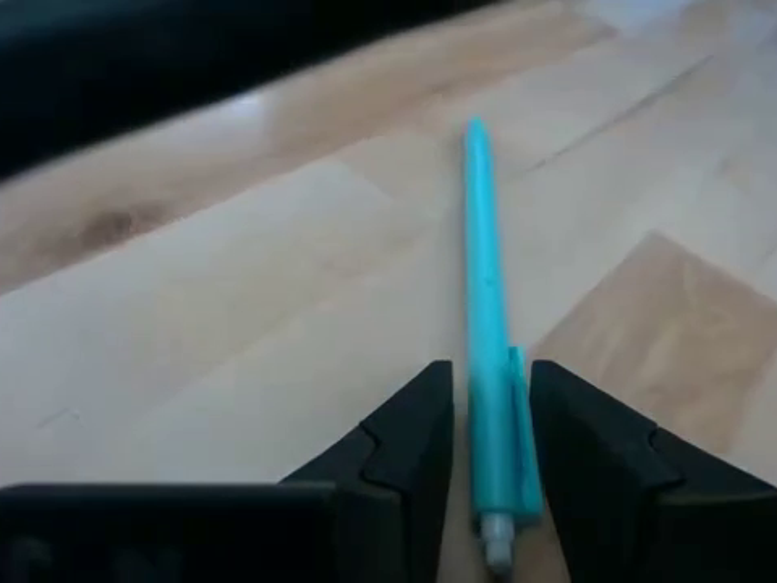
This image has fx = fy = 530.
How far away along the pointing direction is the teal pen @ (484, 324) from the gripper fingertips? Around 0.2in forward.
